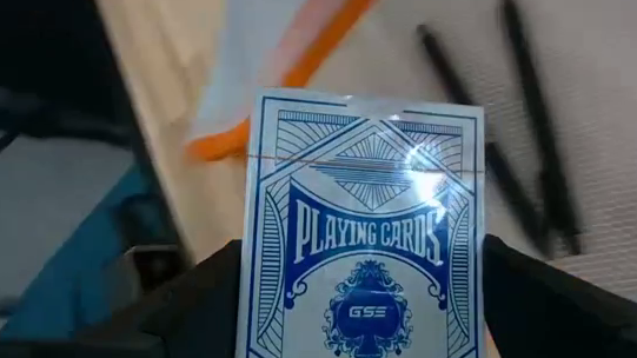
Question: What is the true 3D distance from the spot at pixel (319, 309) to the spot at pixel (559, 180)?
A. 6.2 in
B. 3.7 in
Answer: A

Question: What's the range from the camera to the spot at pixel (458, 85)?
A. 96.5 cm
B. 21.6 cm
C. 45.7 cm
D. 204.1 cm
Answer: B

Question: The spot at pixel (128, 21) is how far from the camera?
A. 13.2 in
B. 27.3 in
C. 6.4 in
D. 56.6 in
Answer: A

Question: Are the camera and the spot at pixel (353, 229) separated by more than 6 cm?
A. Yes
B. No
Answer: A

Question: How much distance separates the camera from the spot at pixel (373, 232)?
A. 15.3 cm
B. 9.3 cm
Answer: B

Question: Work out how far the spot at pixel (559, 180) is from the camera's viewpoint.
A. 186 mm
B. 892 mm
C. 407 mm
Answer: A

